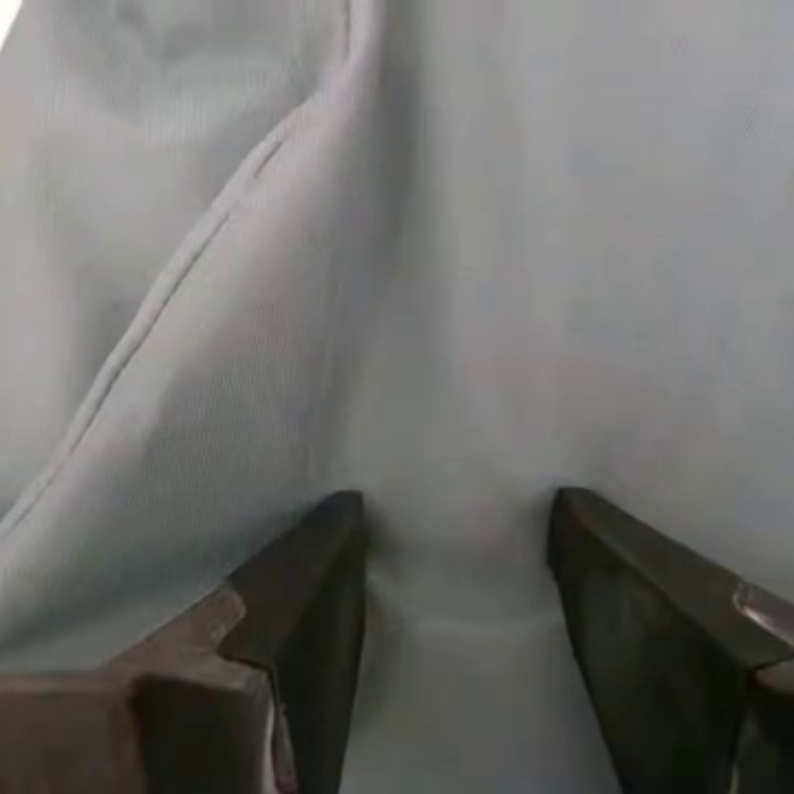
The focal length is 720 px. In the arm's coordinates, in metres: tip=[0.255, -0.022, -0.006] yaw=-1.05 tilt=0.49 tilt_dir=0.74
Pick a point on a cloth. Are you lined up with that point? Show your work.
Cloth: at (442, 561)
Spot straight below the gripper: (460, 529)
Error right in the picture: about -0.002 m
Error up in the picture: about -0.004 m
Picture right, in the arm's axes = (cos(yaw), sin(yaw)) = (cos(-1.05), sin(-1.05)) = (0.498, -0.867)
Picture up, in the arm's axes = (-sin(yaw), cos(yaw)) = (0.867, 0.498)
Move = error right * picture right + error up * picture up = -0.002 * (0.498, -0.867) + (-0.004) * (0.867, 0.498) = (-0.004, 0.000) m
Goal = tip + move = (0.255, -0.022) + (-0.004, 0.000) = (0.251, -0.022) m
Distance to move = sqrt((-0.004)^2 + 0.000^2) = 0.004 m
Lined up (within 0.02 m)? 0.004 < 0.02, so yes
